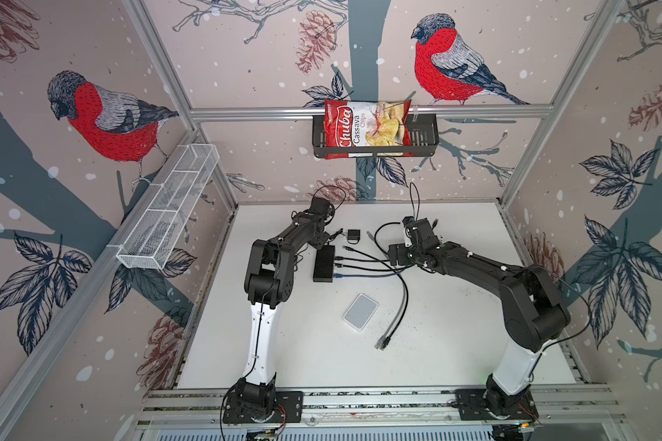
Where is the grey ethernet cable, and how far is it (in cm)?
(378, 340), 85.6 cm
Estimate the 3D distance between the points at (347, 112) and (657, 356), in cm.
99.3
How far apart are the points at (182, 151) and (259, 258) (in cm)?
52.4
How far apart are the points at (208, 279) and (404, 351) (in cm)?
74.1
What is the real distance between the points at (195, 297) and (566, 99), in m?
1.405
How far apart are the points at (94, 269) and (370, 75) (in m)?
0.887
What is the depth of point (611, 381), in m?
0.776
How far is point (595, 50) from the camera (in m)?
0.810
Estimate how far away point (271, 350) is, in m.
0.638
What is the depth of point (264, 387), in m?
0.640
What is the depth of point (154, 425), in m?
0.725
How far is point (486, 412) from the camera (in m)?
0.728
